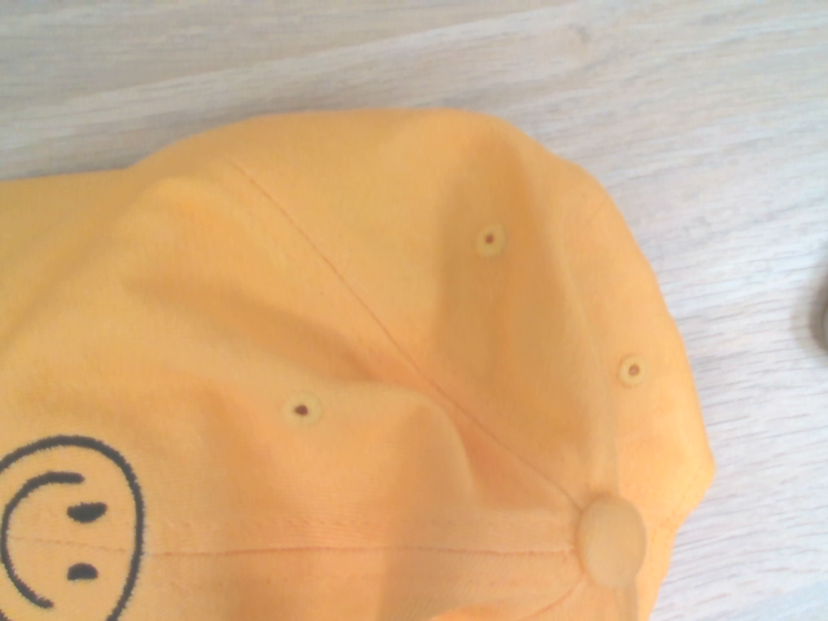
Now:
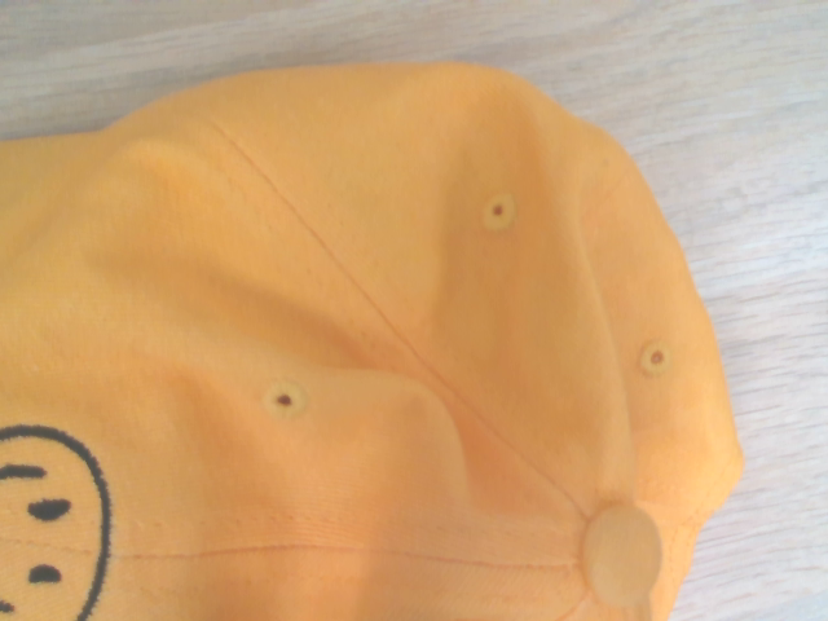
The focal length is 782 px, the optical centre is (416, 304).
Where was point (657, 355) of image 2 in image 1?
[634, 367]
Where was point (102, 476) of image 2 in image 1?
[136, 481]
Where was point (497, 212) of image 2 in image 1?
[489, 241]
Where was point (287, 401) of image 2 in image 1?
[304, 411]
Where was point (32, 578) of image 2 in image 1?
[71, 576]
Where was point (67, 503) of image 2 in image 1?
[104, 506]
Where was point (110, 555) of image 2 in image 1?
[143, 553]
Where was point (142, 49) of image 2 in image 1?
[158, 95]
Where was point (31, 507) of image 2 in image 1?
[70, 510]
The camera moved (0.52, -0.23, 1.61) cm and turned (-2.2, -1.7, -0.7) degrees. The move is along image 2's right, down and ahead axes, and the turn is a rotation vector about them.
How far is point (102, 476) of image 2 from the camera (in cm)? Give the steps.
Match in image 1: (136, 481)
Lens distortion: small
Corrected for the turn = (136, 481) rotated by (2.2, 1.7, 0.7) degrees = (162, 445)
Parallax in x = 162 − 102 = 60 px
Pixels from centre = 162 − 416 = -254 px
Depth = (focal length × move right − pixels from centre × move ahead) ÷ parallax = (782 × 0.52 − (-254) × 1.61) ÷ 60 = (406.64 − (-408.94)) ÷ 60 = 815.58 ÷ 60 = 13.6 cm
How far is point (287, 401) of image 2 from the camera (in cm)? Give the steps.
Match in image 1: (304, 411)
Lens distortion: small
Corrected for the turn = (304, 411) rotated by (2.2, 1.7, 0.7) degrees = (327, 379)
Parallax in x = 327 − 287 = 40 px
Pixels from centre = 327 − 416 = -89 px
Depth = (focal length × move right − pixels from centre × move ahead) ÷ parallax = (782 × 0.52 − (-89) × 1.61) ÷ 40 = (406.64 − (-143.29)) ÷ 40 = 549.93 ÷ 40 = 13.7 cm
